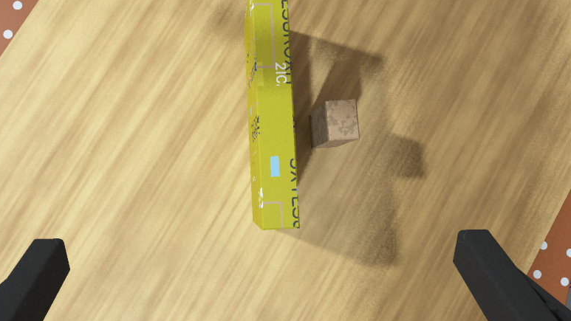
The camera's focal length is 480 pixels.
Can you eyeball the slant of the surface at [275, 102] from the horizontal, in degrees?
About 0°.
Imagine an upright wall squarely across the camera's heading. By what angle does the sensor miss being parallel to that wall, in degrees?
About 81°.
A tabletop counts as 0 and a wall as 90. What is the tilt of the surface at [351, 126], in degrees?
About 0°.
